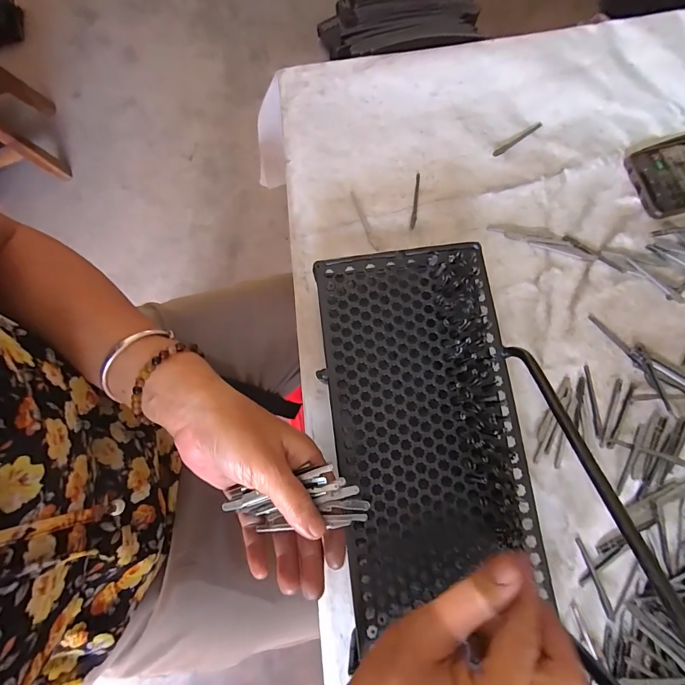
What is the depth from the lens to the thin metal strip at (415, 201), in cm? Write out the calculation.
Opposite edges: (419, 173), (411, 230)
True size across the view ~ 6.1 cm
Apparent size = sqrt((419 - 411)**2 + (230 - 173)**2) = 58 px
Focal length ~ 380 px
Depth = focal length * true size / apparent size = 380 * 6.1 / 58 = 40.0 cm
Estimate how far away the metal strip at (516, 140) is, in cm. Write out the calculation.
Opposite edges: (492, 155), (540, 121)
True size across the view ~ 6.4 cm
Apparent size = sqrt((540 - 492)**2 + (155 - 121)**2) = 59 px
Depth = focal length * true size / apparent size = 380 * 6.4 / 59 = 41.2 cm
